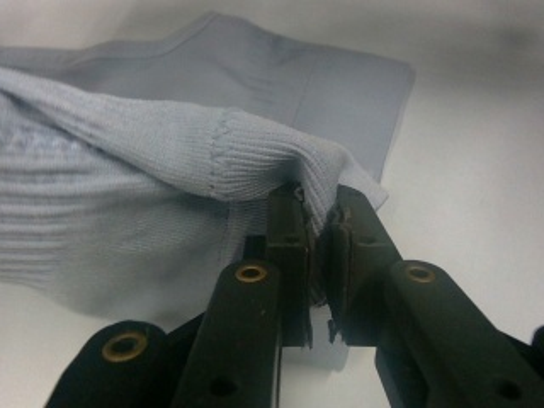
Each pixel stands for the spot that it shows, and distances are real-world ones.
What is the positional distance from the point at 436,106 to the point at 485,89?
3.3 cm

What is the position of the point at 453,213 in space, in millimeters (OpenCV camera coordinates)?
(97, 5, 194)

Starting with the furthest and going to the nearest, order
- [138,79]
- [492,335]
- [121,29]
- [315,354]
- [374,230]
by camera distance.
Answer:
[121,29] → [138,79] → [315,354] → [374,230] → [492,335]

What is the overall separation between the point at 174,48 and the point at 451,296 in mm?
236

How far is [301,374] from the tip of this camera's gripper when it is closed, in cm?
10.0

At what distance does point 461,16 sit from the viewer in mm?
243

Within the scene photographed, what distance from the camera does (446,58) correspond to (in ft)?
0.759

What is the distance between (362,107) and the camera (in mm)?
218

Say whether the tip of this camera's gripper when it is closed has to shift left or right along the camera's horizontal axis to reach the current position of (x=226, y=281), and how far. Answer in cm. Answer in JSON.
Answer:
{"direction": "left", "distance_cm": 2.1}

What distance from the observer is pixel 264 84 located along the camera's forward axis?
0.227 metres

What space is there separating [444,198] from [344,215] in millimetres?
128

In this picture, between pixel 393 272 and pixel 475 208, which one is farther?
pixel 475 208

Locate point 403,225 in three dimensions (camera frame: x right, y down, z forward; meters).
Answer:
(0.070, 0.011, 0.195)

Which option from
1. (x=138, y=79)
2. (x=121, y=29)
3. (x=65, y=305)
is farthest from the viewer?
(x=121, y=29)

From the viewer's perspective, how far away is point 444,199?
0.648ft

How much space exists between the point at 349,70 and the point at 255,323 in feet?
0.661

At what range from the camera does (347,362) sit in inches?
6.81

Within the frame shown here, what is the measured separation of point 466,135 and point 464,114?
14mm

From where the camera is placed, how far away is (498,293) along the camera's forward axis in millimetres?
177

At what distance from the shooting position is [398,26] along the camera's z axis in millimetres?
246

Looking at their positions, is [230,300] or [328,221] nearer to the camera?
[230,300]

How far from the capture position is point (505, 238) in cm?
18.6

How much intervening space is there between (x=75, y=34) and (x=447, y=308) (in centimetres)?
31.2

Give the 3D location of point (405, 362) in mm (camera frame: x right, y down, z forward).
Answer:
(24, 28, 65)

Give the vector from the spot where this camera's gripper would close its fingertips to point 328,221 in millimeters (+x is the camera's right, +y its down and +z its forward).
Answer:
(4, 3, -11)

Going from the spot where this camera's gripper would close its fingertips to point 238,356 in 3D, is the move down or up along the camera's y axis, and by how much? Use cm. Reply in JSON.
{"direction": "down", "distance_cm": 2.0}

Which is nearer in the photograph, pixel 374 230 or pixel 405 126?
pixel 374 230
